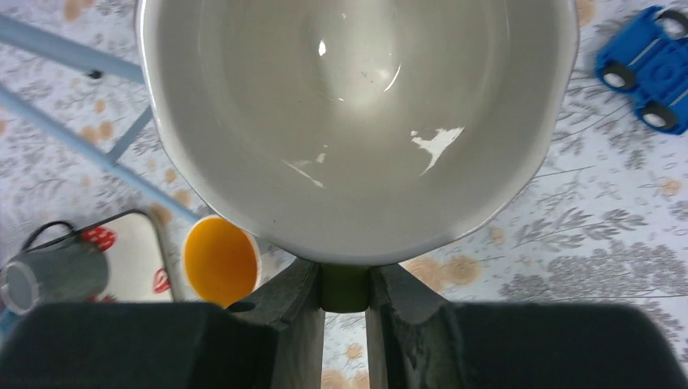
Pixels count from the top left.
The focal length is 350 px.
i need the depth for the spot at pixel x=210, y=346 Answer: 3.2cm from the camera.
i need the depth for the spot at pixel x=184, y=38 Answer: 8.2cm from the camera.
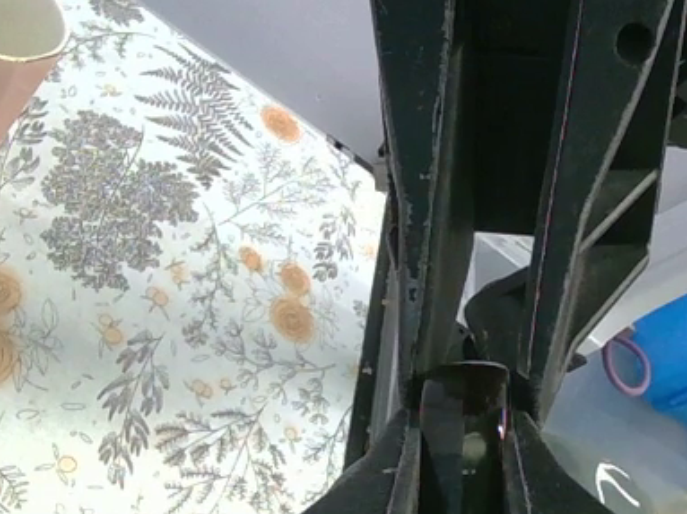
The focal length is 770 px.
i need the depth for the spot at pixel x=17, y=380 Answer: 44.1cm from the camera.
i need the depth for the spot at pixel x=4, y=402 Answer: 42.9cm from the camera.
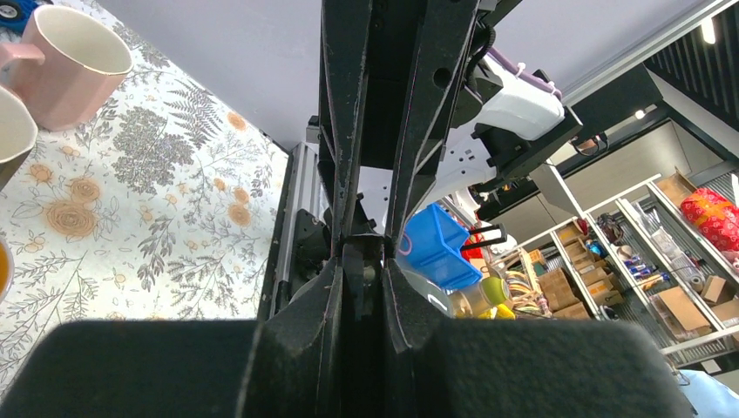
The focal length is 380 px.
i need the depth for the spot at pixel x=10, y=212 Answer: 34.0cm from the camera.
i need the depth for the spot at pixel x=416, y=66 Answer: 15.5cm from the camera.
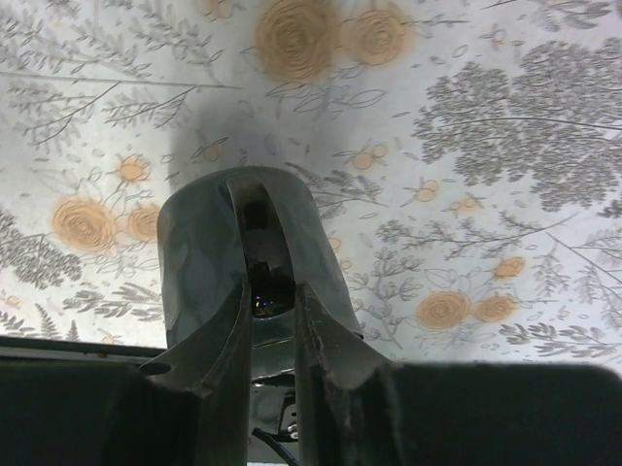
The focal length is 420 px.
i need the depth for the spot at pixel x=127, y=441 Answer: 3.1cm from the camera.
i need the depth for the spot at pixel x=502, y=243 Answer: 29.5cm from the camera.
